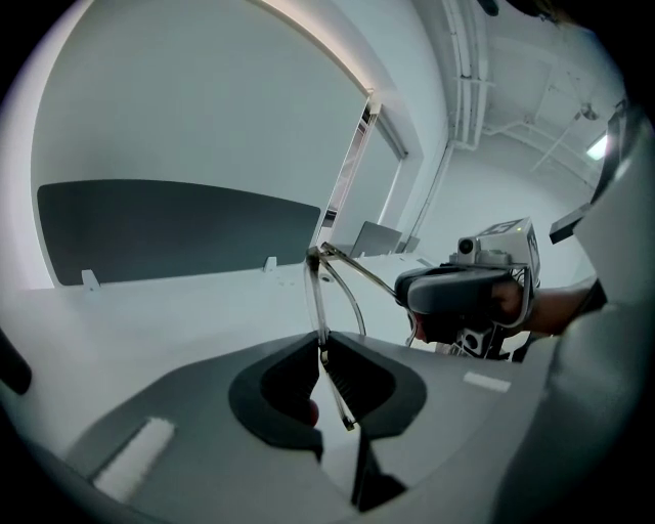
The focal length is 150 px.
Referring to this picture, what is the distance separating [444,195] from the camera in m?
1.92

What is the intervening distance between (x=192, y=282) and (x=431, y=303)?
1.651 feet

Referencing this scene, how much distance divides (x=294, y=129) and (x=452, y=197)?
2.49 m

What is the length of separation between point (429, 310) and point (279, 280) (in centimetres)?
47.5

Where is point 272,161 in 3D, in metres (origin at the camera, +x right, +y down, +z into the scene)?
(-0.214, -0.403, 0.543)

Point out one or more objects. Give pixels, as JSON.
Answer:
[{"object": "glasses", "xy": [315, 300]}]

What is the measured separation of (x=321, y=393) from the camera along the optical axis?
0.774 feet

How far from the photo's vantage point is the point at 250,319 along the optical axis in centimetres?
33.3

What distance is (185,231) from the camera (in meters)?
0.29

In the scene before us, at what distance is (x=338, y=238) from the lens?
47.95 inches

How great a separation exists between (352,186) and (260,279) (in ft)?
2.98

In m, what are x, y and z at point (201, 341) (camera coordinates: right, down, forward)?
(-0.244, 0.158, 0.234)

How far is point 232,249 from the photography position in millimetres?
411

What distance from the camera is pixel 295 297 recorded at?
0.47m

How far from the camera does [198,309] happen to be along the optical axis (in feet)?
0.95

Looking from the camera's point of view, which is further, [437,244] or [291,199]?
[437,244]

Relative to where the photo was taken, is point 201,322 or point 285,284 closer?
point 201,322

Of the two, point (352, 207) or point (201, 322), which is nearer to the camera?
point (201, 322)
